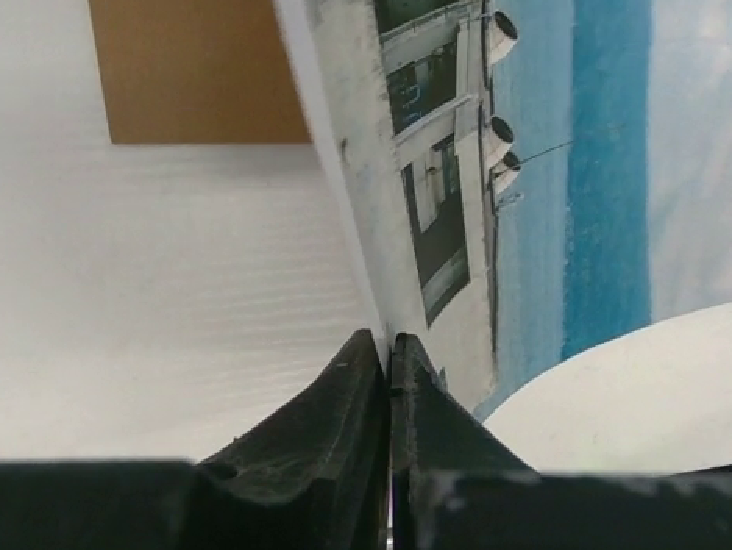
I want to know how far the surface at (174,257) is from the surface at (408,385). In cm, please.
11.9 centimeters.
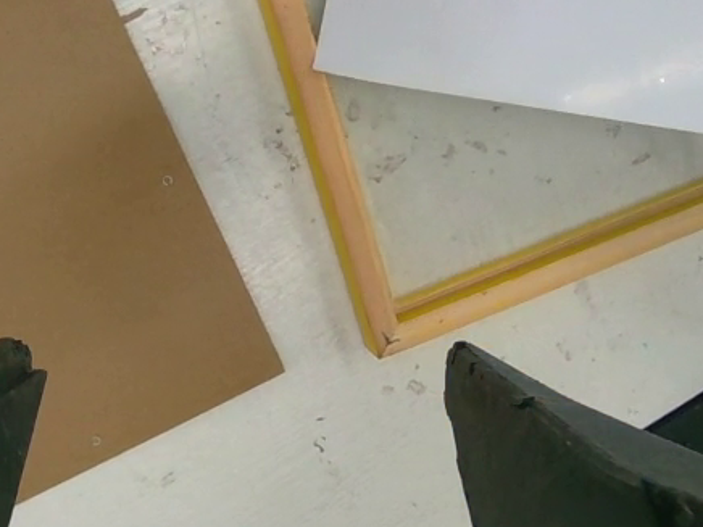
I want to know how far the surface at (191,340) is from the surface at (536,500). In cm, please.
26.4 centimeters.
